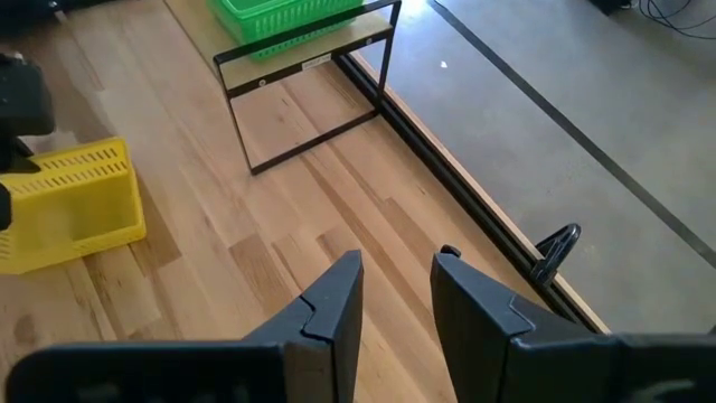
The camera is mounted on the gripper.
Q1. Please report the distance between the lens and the point at [309, 123].
A1. Around 51.5 cm.

Q2. Please report the distance between the lens and the point at [335, 230].
A2. Around 44.5 cm.

Q3. Please report the distance between the lens and the point at [693, 314].
A3. Around 139.5 cm.

Q4. Please report the distance between the lens and the point at [350, 325].
A4. Around 7.6 cm.

Q5. Please report the distance between the lens and the point at [204, 198].
A5. Around 44.1 cm.

Q6. Please report the distance between the lens and the point at [650, 82].
A6. Around 202.4 cm.

Q7. Checking: how far is the point at [633, 85] from my camera right now?
A7. 199.0 cm.

Q8. Report the point-to-point distance between the point at [693, 314] and the point at [309, 123].
A8. My estimate is 170.2 cm.

